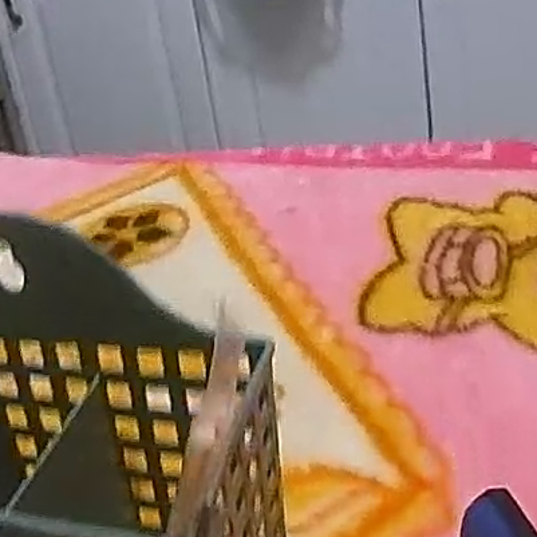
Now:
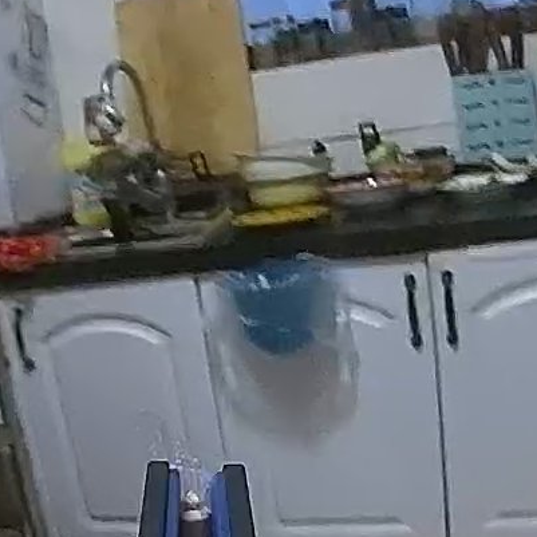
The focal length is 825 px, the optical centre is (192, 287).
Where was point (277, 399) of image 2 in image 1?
[261, 39]
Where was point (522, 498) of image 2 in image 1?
hidden
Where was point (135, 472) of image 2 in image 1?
[123, 119]
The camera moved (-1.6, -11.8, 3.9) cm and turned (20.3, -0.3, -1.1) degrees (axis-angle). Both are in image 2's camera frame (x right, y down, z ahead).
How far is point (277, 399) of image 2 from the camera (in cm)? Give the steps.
Match in image 1: (261, 39)
Lens distortion: too large to triangulate
Depth ≈ 146.2 cm
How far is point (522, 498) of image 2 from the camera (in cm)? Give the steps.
Match in image 1: hidden, so can't triangulate
Depth ≈ 135.6 cm
